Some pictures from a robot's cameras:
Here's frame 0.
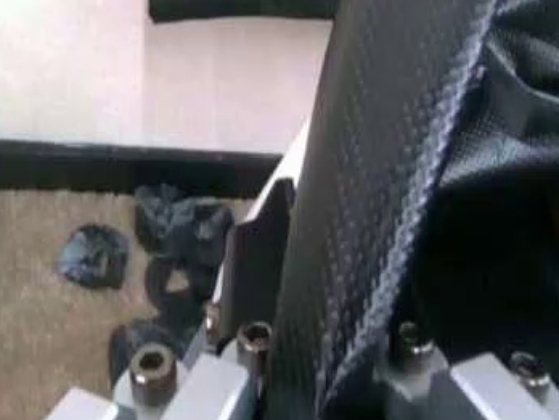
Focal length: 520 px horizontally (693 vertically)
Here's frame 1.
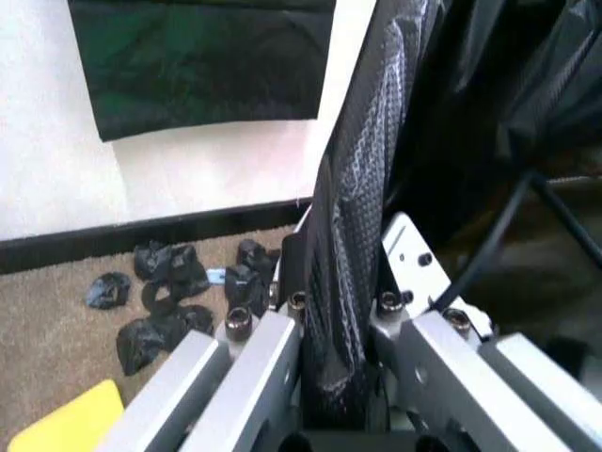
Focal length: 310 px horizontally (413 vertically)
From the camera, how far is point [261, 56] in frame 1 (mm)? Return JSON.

{"value_mm": 392}

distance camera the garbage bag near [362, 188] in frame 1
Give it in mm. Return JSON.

{"value_mm": 90}

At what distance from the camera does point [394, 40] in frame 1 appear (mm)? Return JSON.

{"value_mm": 94}

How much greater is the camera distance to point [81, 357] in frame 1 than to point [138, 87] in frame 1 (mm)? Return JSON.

{"value_mm": 86}

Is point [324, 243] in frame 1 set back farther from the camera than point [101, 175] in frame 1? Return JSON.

{"value": false}

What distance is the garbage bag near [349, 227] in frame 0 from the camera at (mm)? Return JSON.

{"value_mm": 86}

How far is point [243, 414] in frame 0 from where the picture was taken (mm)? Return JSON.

{"value_mm": 86}

